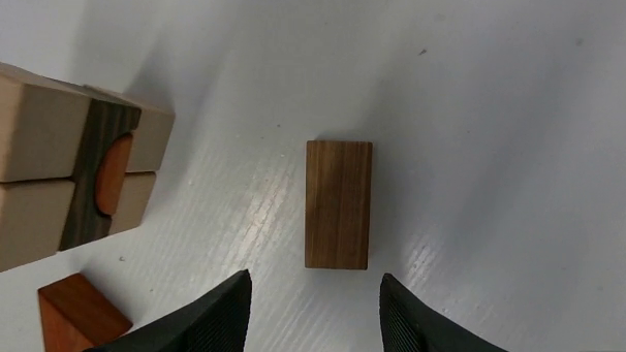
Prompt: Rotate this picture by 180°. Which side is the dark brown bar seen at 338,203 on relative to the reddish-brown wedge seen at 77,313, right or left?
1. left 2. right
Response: 1

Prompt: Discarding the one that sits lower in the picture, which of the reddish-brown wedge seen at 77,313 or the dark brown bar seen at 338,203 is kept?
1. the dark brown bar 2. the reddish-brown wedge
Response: 1

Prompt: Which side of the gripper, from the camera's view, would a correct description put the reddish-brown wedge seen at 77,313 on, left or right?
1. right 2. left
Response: 2

